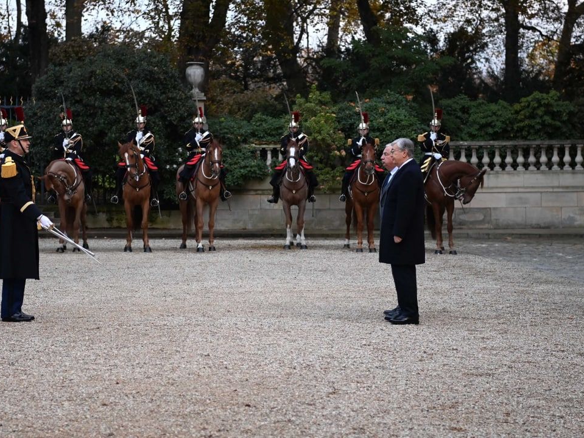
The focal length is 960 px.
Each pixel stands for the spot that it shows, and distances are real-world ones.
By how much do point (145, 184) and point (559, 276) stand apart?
26.8 feet

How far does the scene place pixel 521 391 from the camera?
21.6 feet

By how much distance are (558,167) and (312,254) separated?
9.59 m

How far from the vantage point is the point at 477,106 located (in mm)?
26257

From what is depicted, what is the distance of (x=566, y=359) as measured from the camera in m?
7.67

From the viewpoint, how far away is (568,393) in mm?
6546

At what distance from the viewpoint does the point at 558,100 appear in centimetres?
2584

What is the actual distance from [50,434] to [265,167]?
1896 cm

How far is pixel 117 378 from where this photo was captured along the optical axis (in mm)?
6873

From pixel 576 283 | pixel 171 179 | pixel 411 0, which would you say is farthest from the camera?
pixel 411 0

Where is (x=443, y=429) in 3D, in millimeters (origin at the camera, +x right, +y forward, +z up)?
(894, 5683, -1243)

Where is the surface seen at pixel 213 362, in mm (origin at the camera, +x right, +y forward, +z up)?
(-604, 7394, -1105)

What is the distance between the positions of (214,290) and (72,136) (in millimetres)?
7849

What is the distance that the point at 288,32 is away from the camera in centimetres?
3089

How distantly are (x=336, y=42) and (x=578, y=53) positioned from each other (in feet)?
27.2

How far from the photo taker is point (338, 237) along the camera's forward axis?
23.3 m

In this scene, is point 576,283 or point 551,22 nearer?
point 576,283

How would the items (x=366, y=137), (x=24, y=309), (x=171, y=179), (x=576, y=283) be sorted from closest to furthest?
1. (x=24, y=309)
2. (x=576, y=283)
3. (x=366, y=137)
4. (x=171, y=179)

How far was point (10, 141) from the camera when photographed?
969 cm

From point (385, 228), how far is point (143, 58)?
16.2 metres

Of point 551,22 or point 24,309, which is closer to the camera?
point 24,309

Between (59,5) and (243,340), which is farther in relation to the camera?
(59,5)

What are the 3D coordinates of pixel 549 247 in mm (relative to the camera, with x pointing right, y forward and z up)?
(5411, 20162, -601)
